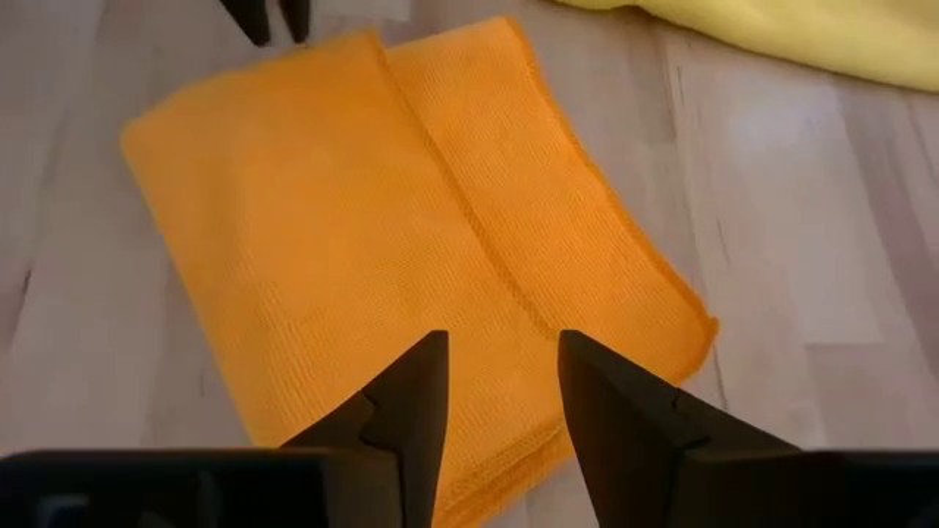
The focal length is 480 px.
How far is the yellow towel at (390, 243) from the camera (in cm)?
21.2
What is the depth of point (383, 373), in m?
0.081
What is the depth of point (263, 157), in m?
0.208
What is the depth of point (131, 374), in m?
0.175
